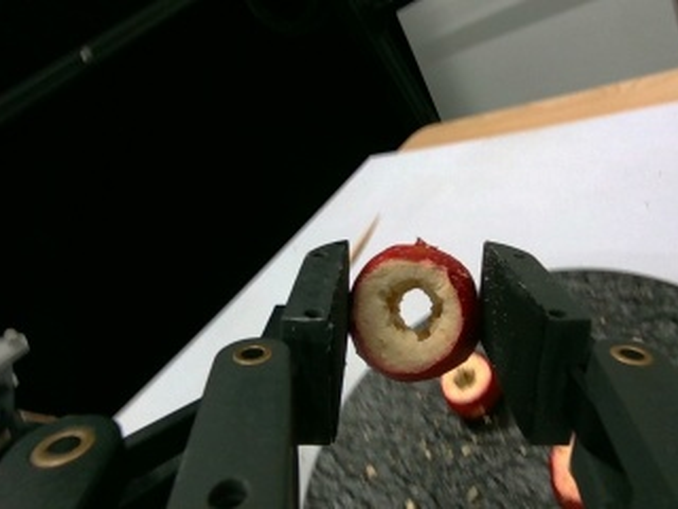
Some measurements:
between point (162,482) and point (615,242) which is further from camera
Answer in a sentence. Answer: Measured from the camera, the farther of point (162,482) and point (615,242) is point (615,242).
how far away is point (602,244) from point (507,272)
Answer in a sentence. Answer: Measured point to point, point (507,272) and point (602,244) are 0.214 m apart.
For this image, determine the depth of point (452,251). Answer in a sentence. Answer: From the lens, point (452,251) is about 0.354 m away.
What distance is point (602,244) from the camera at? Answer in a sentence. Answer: Relative to the camera, point (602,244) sits at a depth of 0.261 m.
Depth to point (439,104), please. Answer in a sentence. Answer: Point (439,104) has a depth from the camera of 1.821 m.
